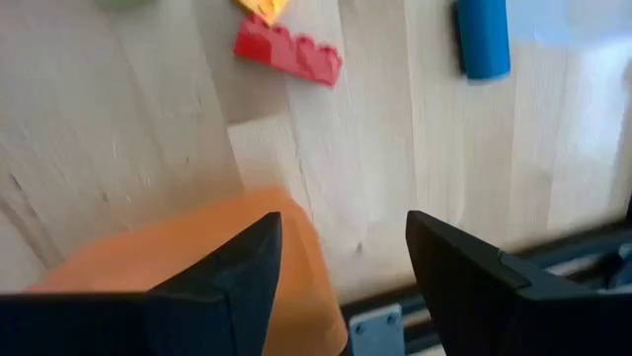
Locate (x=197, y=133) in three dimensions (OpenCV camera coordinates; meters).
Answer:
(-0.083, -0.032, 0.224)

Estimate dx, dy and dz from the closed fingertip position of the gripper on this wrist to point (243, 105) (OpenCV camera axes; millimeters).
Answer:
(-61, -70, 115)

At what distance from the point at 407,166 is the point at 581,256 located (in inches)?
8.99

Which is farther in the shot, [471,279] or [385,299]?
[385,299]

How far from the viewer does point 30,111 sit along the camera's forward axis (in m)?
0.20

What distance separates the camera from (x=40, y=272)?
0.23 meters

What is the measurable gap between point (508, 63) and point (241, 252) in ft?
0.78

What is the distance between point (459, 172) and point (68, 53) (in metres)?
0.30

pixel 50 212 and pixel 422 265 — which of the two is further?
pixel 50 212

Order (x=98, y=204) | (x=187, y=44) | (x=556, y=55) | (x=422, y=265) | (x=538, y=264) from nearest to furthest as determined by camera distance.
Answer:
(x=422, y=265) < (x=187, y=44) < (x=98, y=204) < (x=556, y=55) < (x=538, y=264)

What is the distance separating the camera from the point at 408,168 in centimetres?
27.0

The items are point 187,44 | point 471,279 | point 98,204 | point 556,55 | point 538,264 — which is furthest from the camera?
point 538,264

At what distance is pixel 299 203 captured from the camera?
26.1 cm

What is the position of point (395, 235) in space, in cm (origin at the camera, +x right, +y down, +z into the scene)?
(7.2, 5.2, 29.2)

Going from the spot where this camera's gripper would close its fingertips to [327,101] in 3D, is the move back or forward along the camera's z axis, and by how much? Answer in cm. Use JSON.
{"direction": "forward", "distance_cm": 12.7}

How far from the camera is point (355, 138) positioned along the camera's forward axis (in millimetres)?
251

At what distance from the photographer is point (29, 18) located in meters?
0.18

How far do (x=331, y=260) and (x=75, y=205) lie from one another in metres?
0.20

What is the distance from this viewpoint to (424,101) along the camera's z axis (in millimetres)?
252

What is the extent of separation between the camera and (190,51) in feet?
0.68

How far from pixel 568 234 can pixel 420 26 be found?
0.912ft

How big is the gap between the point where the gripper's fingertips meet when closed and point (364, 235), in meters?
0.18

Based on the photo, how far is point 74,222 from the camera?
0.23 meters

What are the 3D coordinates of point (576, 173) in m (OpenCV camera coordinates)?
(0.254, -0.005, 0.311)

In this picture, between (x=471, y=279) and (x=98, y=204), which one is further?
(x=98, y=204)

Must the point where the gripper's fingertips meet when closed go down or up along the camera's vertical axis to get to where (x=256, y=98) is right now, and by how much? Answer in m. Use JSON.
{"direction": "up", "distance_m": 0.074}

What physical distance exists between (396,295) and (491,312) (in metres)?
0.26
